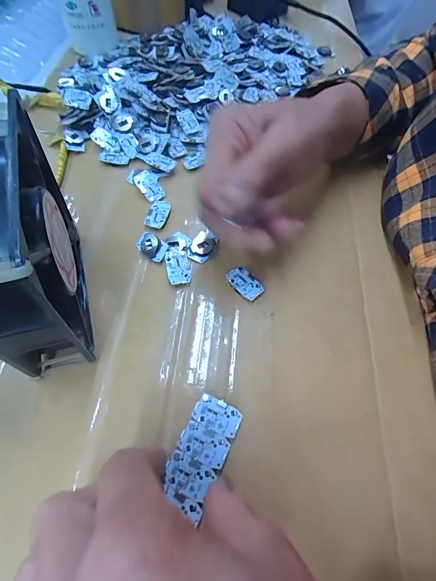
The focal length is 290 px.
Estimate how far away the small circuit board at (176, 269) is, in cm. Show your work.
Edges: (178, 249), (178, 285)
Physical span ≈ 2.9 cm
Span in the image = 285 - 249 = 36 px
Depth = focal length · physical span / span in the image = 290 · 2.9 / 36 = 23.4 cm
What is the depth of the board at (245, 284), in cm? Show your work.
Edges: (230, 270), (259, 296)
Physical span ≈ 3.1 cm
Span in the image = √((259 - 230)² + (296 - 270)²) = 39 px
Depth = focal length · physical span / span in the image = 290 · 3.1 / 39 = 23.1 cm
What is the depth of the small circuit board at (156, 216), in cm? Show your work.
Edges: (164, 200), (151, 228)
Physical span ≈ 2.8 cm
Span in the image = √((164 - 151)² + (228 - 200)²) = 31 px
Depth = focal length · physical span / span in the image = 290 · 2.8 / 31 = 26.2 cm
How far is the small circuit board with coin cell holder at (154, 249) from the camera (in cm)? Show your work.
Edges: (139, 238), (165, 256)
Physical span ≈ 2.6 cm
Span in the image = √((165 - 139)² + (256 - 238)²) = 32 px
Depth = focal length · physical span / span in the image = 290 · 2.6 / 32 = 23.6 cm
